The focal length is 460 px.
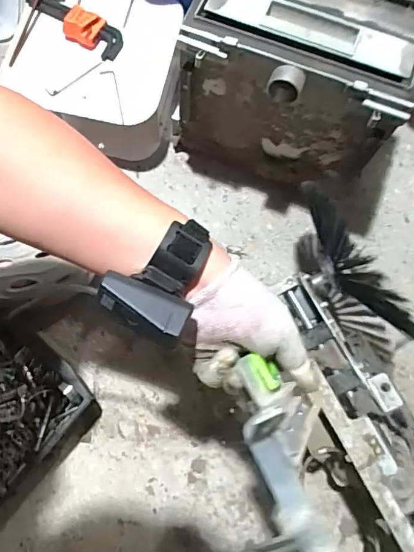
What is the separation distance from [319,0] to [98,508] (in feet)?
2.298

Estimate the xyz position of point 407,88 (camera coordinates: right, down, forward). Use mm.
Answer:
(212, -201, 501)

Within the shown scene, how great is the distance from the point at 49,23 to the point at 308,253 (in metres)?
0.530

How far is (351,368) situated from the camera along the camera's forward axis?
1.795 feet

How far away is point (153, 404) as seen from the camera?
661 mm

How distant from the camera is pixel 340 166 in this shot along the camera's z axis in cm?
64.6

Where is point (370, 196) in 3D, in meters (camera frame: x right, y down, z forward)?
(0.260, -0.129, 0.756)

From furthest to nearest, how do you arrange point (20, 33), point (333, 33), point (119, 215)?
point (20, 33)
point (333, 33)
point (119, 215)

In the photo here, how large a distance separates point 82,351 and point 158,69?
19.42 inches

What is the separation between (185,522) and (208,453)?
0.091m

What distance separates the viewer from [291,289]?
58.4 centimetres

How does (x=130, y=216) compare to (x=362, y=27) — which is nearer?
(x=130, y=216)

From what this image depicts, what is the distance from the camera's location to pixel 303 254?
720 millimetres

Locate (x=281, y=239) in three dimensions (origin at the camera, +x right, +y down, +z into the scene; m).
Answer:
(0.115, -0.058, 0.731)

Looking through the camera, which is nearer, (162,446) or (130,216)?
(130,216)

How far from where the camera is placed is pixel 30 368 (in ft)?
1.973

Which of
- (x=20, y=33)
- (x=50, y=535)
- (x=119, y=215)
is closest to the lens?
(x=119, y=215)

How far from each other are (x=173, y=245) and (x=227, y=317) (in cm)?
6.8

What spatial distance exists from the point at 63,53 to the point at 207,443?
612 millimetres

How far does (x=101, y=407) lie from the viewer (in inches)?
25.68

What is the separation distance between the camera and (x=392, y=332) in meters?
0.708

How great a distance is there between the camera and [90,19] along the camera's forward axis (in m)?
0.643

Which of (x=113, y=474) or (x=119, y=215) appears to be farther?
(x=113, y=474)
